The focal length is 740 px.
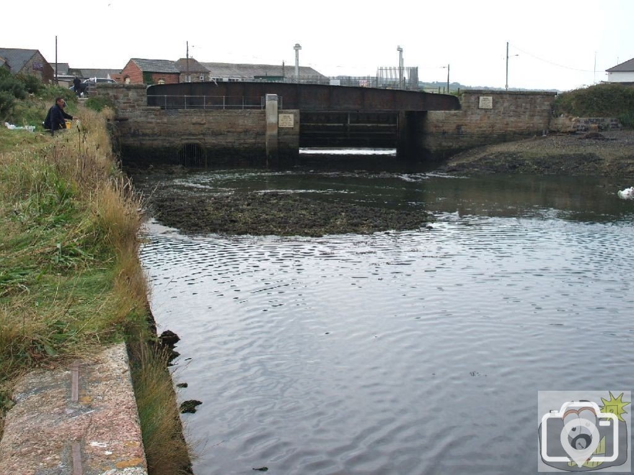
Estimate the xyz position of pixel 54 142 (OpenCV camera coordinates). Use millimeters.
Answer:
(-4406, -1600, 12334)

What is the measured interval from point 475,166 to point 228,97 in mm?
10982

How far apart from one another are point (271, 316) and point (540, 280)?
4622mm

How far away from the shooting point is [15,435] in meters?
3.90

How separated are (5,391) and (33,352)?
1.51 ft

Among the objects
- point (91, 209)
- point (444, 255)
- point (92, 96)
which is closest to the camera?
point (91, 209)

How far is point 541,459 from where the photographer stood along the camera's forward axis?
19.5 ft

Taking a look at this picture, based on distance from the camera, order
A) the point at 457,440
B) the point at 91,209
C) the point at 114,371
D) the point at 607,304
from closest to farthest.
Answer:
the point at 114,371 < the point at 457,440 < the point at 91,209 < the point at 607,304

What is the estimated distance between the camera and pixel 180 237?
14.7 m

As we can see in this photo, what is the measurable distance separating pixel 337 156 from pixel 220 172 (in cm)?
739

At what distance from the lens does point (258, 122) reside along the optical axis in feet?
98.8

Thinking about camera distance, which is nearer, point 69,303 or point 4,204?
point 69,303

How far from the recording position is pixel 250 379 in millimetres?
7320

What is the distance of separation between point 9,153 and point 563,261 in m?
9.49

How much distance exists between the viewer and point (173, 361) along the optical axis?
25.5 feet

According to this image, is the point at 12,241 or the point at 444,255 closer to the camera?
the point at 12,241

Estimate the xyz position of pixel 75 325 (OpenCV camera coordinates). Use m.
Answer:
(-1.75, 0.64, 5.34)

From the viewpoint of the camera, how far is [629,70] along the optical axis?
210 feet

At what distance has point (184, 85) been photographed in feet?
104

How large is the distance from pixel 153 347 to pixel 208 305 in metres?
2.97

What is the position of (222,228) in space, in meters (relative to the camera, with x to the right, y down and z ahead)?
(-2.00, -0.18, 15.64)

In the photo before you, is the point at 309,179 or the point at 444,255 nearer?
the point at 444,255

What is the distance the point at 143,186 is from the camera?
74.4 ft
